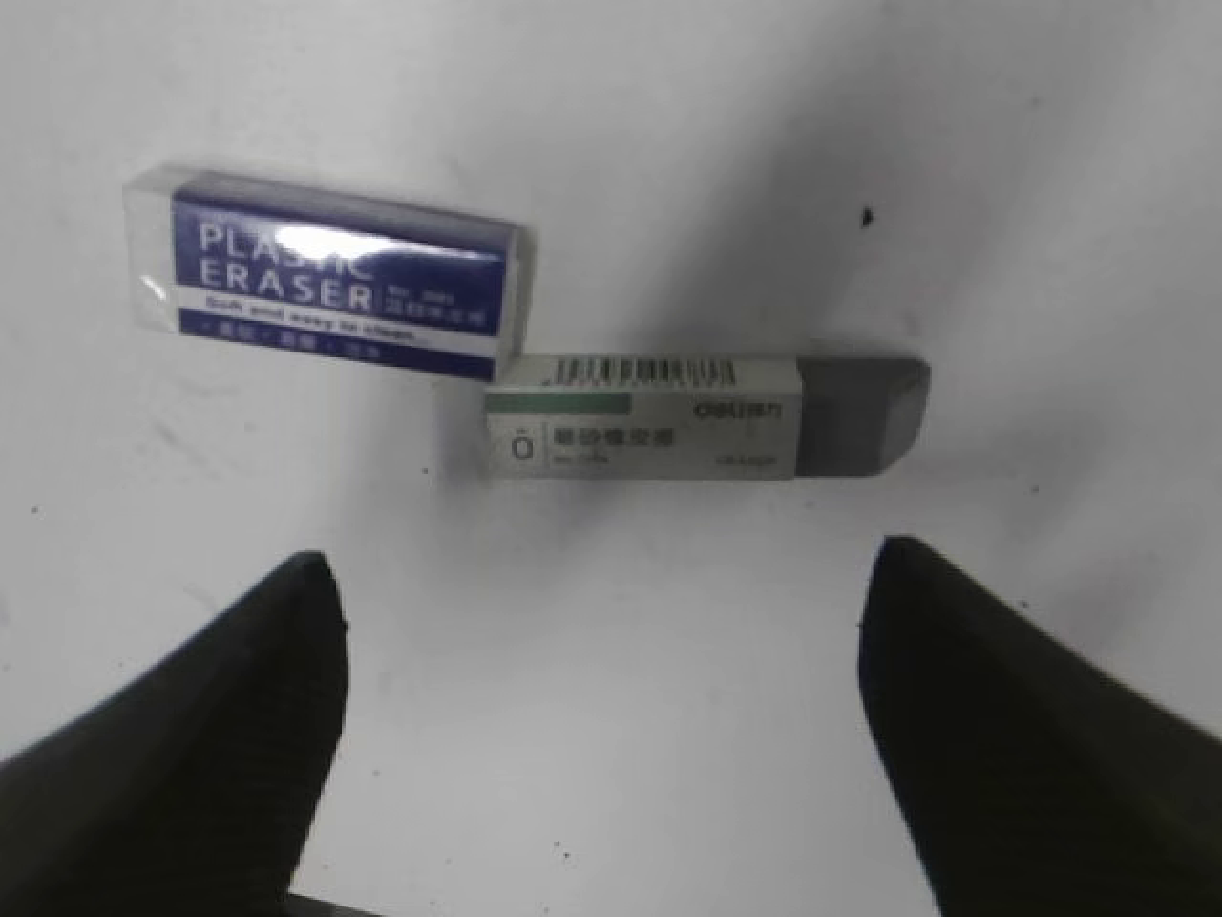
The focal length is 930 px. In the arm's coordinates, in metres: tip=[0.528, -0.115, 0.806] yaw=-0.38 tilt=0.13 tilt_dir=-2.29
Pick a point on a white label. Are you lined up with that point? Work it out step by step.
White label: at (707, 423)
Where the gripper would land: (610, 492)
Gap right in the image ~ 0.014 m
Gap up in the image ~ 0.012 m
Image right, in the arm's axes = (cos(yaw), sin(yaw)) = (cos(-0.38), sin(-0.38)) = (0.929, -0.371)
Image up, in the arm's axes = (-sin(yaw), cos(yaw)) = (0.371, 0.929)
Move = gap right * image right + gap up * image up = 0.014 * (0.929, -0.371) + 0.012 * (0.371, 0.929) = (0.017, 0.006) m
Target = tip + move = (0.528, -0.115) + (0.017, 0.006) = (0.545, -0.109) m
Length of the move = sqrt(0.017**2 + 0.006**2) = 0.018 m
Lined up (within 0.02 m)? 0.018 < 0.02, so yes
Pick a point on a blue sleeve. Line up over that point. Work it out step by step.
Blue sleeve: at (335, 274)
Where the gripper would land: (610, 492)
Gap right in the image ~ -0.037 m
Gap up in the image ~ 0.036 m
Image right, in the arm's axes = (cos(yaw), sin(yaw)) = (cos(-0.38), sin(-0.38)) = (0.929, -0.371)
Image up, in the arm's axes = (-sin(yaw), cos(yaw)) = (0.371, 0.929)
Move = gap right * image right + gap up * image up = -0.037 * (0.929, -0.371) + 0.036 * (0.371, 0.929) = (-0.021, 0.047) m
Target = tip + move = (0.528, -0.115) + (-0.021, 0.047) = (0.507, -0.068) m
Length of the move = sqrt((-0.021)**2 + 0.047**2) = 0.051 m
Lined up already (within 0.02 m)? 0.051 >= 0.02, so no
